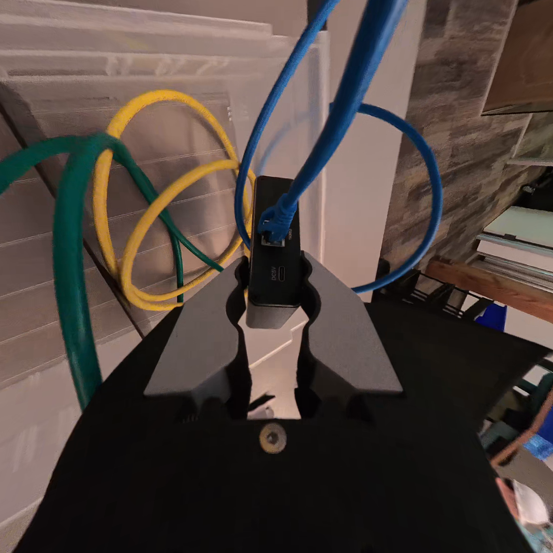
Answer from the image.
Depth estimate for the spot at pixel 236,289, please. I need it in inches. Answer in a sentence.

The camera is separated from the spot at pixel 236,289 by 4.1 in.

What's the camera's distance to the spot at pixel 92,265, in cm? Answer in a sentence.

The camera sees the spot at pixel 92,265 at a depth of 18.9 cm.

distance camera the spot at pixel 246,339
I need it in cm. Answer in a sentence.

Seen from the camera, the spot at pixel 246,339 lies at a depth of 22.9 cm.

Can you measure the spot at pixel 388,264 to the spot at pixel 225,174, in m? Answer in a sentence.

The actual distance between the spot at pixel 388,264 and the spot at pixel 225,174 is close to 1.926 m.

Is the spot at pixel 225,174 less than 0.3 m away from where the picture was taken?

Yes.

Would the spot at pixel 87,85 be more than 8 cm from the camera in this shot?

Yes.

